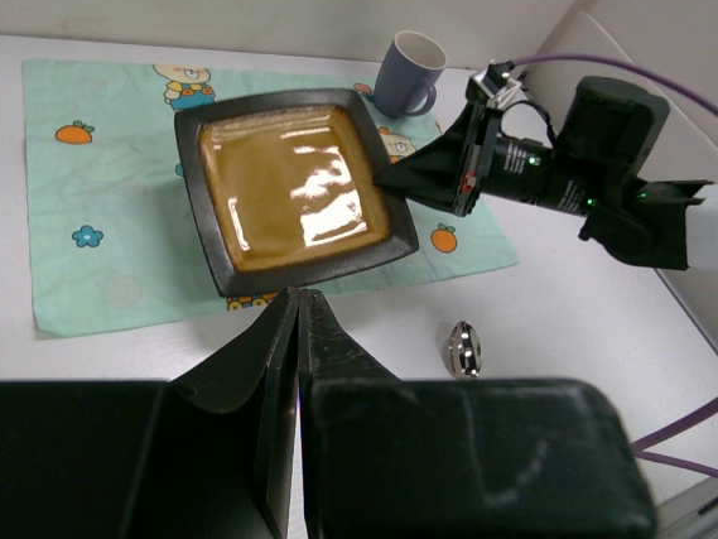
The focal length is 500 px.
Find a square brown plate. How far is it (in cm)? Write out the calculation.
Position in the image: (282, 165)
Endpoints: (193, 210), (389, 161)
Span in the image = √((389 − 193)² + (210 − 161)²) = 202 px
Physical span ≈ 19.5 cm
Distance from the camera = focal length × physical span / span in the image = 500 × 19.5 / 202 = 48.3 cm
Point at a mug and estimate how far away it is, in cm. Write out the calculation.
Position in the image: (413, 65)
Endpoints: (396, 117), (424, 36)
Span in the image = √((424 − 396)² + (117 − 36)²) = 86 px
Physical span ≈ 11.8 cm
Distance from the camera = focal length × physical span / span in the image = 500 × 11.8 / 86 = 68.6 cm
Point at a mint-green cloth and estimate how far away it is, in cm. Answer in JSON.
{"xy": [119, 264], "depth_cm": 46.3}
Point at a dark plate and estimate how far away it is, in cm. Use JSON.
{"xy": [231, 280], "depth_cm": 41.5}
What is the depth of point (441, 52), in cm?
69.0
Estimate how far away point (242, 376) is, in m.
0.081
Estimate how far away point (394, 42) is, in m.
0.662
